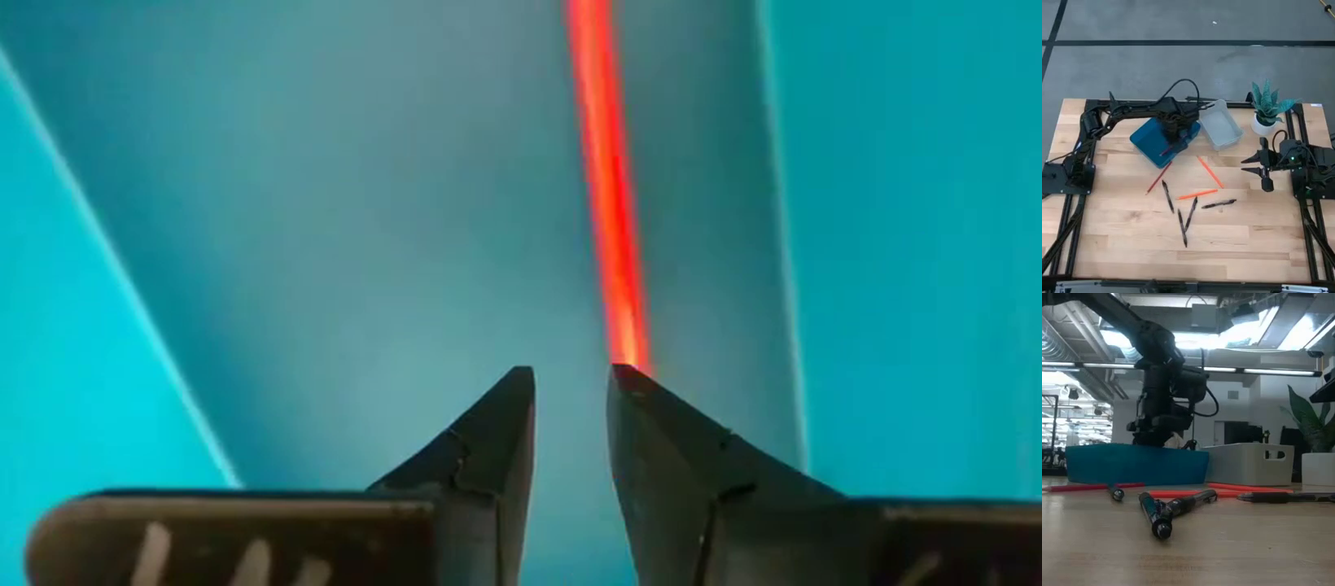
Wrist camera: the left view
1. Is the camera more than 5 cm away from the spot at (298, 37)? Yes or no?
Yes
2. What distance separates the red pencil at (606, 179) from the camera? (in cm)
Roughly 12 cm.
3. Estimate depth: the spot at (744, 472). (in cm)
The depth is 6 cm.
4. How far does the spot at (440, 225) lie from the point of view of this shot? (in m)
About 0.13 m.
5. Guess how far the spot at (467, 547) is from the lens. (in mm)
I'd say 39 mm.
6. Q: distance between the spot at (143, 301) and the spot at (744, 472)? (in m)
Around 0.14 m, point to point.
